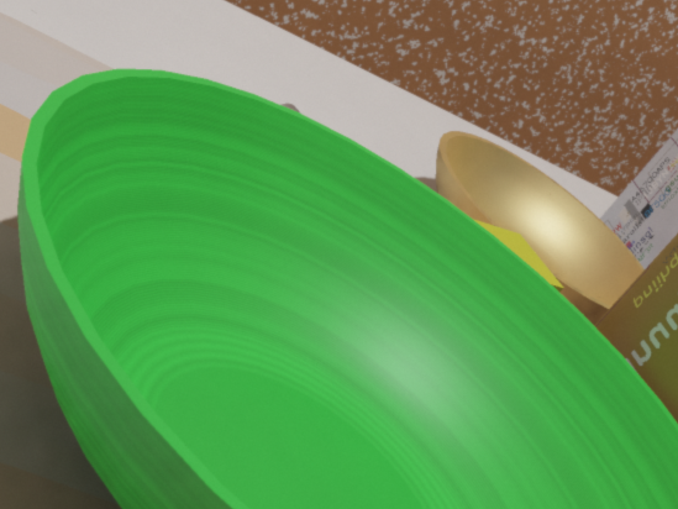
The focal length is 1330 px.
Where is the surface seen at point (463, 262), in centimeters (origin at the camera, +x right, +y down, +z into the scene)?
(3.5, 0.2, 37.3)

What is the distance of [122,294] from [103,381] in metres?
0.098

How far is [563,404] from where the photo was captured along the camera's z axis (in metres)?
0.359

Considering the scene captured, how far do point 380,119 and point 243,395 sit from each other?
0.891 feet

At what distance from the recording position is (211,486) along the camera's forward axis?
0.202 meters

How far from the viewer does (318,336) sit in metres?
0.356

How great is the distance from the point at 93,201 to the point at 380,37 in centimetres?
52.4

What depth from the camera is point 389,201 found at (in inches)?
14.56

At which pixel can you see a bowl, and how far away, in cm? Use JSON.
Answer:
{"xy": [537, 219], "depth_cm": 55.3}

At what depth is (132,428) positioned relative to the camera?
0.688 feet

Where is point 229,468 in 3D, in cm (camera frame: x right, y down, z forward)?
(-2.4, 4.8, 29.4)

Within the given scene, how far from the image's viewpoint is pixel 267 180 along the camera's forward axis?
1.159ft

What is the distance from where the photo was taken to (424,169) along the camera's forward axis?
1.824ft

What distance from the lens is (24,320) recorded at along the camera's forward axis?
0.982ft
